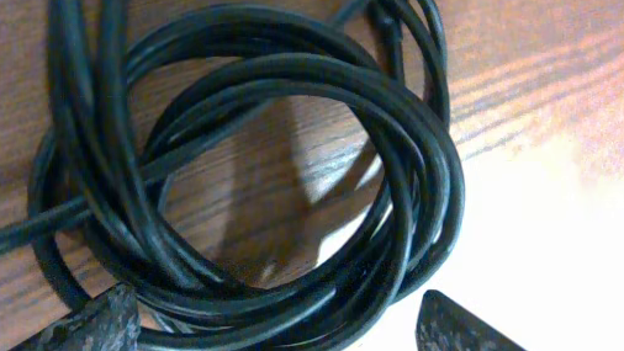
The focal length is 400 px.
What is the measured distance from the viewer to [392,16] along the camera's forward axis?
16.3cm

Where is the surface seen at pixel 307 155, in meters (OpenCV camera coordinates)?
(-0.002, -0.007, 0.147)

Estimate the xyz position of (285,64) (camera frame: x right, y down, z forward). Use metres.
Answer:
(-0.007, -0.030, 0.106)

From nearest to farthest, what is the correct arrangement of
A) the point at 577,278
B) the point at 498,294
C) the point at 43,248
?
the point at 43,248
the point at 498,294
the point at 577,278

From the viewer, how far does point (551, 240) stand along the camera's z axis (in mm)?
224

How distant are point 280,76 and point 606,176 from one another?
0.785ft

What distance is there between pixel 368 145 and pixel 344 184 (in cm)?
1.9

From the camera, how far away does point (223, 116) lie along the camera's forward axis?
4.32 inches

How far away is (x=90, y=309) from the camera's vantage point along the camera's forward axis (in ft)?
0.243

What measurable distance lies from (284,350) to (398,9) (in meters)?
0.131

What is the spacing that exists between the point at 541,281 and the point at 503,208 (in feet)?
0.164

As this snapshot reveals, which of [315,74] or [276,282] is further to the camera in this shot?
[276,282]

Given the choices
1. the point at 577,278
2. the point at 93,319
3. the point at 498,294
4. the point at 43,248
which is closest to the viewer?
the point at 93,319

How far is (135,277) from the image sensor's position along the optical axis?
10.2cm

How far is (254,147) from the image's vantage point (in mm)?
137

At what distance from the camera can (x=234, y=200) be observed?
13.3cm

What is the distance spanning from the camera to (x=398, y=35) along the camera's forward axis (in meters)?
0.167

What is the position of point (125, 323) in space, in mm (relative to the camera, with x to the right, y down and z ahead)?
(-42, 33, 88)

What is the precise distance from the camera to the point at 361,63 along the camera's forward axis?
11.8cm

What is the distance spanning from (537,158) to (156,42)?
20.0 centimetres

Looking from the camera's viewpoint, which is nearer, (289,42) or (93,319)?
(93,319)

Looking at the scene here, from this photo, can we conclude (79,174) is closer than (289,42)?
Yes

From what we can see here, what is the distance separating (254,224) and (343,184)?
0.039 meters
